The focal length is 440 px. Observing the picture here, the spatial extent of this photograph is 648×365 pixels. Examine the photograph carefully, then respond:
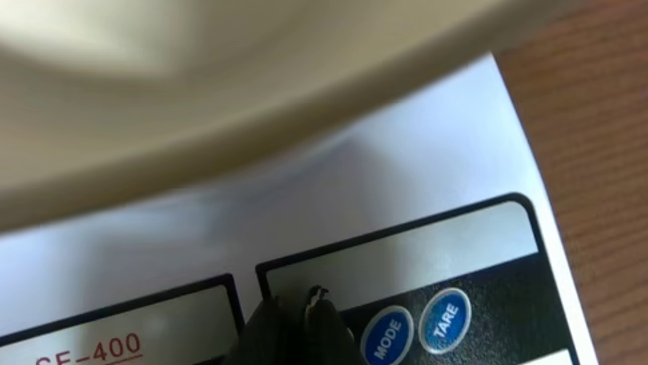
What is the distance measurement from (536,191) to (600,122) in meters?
0.048

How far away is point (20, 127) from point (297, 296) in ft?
0.224

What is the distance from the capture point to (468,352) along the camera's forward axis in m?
0.102

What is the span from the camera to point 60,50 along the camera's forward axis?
9.3cm

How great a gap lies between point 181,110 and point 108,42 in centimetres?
2.3

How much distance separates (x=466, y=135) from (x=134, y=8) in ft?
0.276

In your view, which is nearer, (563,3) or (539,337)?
(539,337)

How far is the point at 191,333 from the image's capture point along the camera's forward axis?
9.4cm

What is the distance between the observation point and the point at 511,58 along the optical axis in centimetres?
13.7

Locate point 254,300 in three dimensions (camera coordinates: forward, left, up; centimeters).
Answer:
(9.6, 1.6, -2.6)

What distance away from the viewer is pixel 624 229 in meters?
0.129

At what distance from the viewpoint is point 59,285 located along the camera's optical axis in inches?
3.59

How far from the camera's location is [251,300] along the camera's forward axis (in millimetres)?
96

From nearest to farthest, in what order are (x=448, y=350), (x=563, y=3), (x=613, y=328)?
1. (x=448, y=350)
2. (x=613, y=328)
3. (x=563, y=3)

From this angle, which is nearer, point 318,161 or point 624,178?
point 318,161

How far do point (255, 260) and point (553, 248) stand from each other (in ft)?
0.231

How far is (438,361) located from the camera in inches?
3.96

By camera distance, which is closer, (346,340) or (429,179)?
(346,340)

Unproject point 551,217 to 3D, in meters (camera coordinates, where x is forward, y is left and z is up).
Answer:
(0.107, -0.054, -0.008)

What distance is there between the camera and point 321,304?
0.312 feet

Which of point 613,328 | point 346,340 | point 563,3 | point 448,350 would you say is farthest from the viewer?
point 563,3

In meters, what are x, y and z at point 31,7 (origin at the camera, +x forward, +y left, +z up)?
(0.092, 0.065, 0.039)
